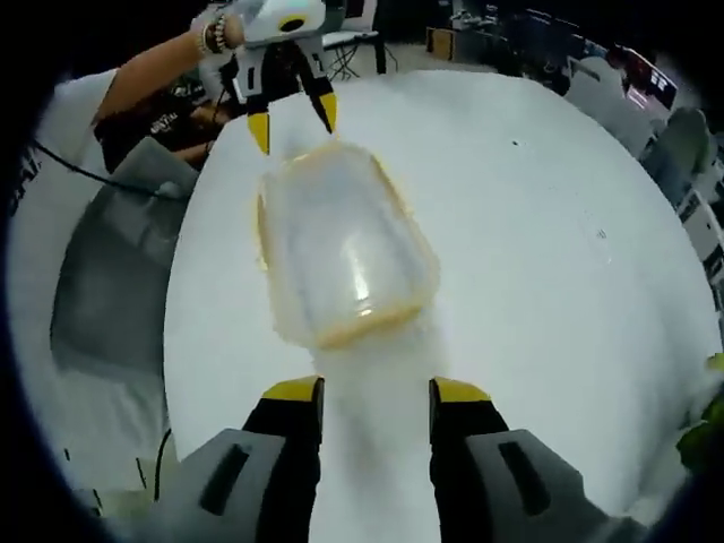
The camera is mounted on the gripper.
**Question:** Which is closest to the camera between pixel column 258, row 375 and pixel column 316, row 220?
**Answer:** Pixel column 258, row 375

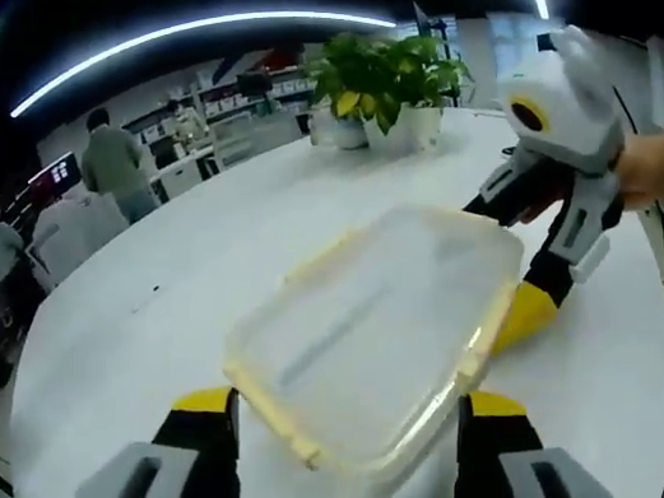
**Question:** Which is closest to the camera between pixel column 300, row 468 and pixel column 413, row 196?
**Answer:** Pixel column 300, row 468

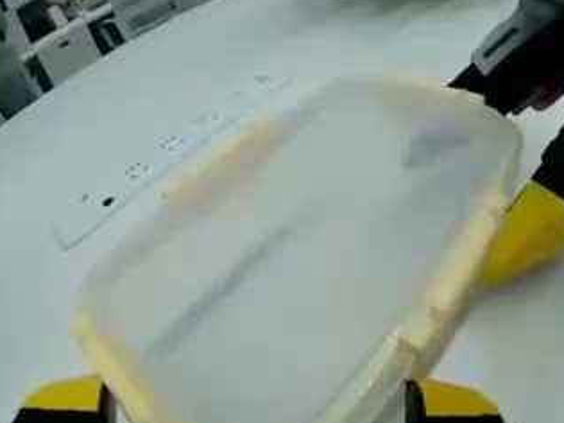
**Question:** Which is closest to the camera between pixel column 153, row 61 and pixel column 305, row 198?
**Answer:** Pixel column 305, row 198

